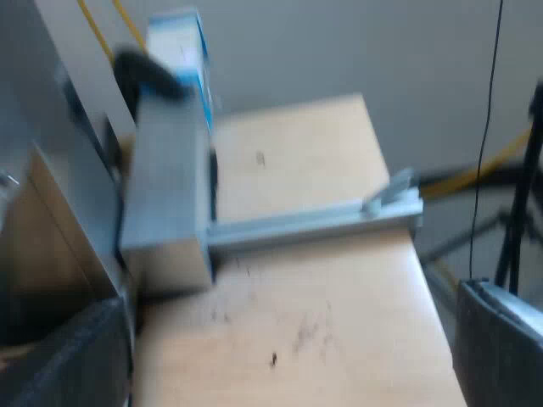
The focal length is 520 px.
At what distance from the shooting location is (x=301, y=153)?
71.2cm

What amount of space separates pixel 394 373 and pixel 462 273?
3.389ft

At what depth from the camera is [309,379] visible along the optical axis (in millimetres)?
476

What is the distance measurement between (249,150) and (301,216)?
0.611ft

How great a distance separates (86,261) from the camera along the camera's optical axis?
0.47 meters

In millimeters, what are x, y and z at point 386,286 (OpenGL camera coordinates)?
(111, -76, -538)

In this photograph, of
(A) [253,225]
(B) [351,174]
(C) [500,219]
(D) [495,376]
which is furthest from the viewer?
(C) [500,219]

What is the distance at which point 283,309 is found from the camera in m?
0.53

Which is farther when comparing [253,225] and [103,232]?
[253,225]

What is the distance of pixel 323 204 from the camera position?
634mm

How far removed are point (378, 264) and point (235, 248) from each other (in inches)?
6.28

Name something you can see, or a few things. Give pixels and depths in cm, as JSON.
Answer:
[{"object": "rail", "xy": [314, 222], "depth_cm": 57.7}, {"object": "metal block", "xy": [165, 195], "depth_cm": 55.5}]

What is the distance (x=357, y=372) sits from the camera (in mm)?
475

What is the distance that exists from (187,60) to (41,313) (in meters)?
0.38

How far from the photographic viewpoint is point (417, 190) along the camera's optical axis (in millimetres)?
594

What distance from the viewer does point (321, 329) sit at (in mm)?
512

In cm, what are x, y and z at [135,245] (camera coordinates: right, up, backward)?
(-14.1, -3.2, -51.0)
